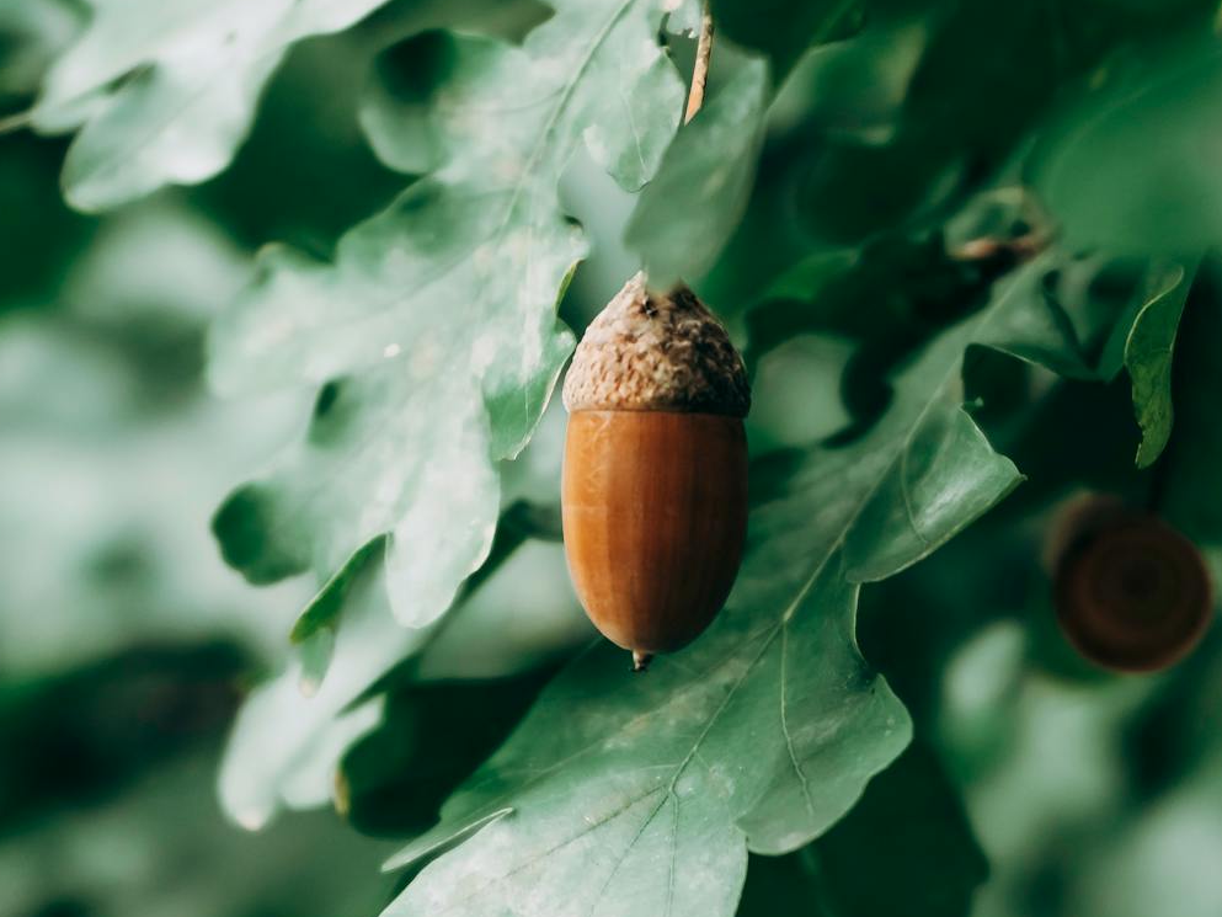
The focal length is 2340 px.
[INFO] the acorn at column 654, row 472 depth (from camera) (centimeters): 19.1
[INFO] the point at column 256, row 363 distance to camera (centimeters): 20.6
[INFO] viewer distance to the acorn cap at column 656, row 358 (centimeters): 19.8
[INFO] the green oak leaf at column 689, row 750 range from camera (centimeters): 18.8
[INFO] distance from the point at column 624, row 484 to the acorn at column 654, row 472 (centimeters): 0.3
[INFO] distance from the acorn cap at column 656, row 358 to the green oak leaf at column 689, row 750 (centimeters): 3.3
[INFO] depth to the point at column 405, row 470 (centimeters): 19.4
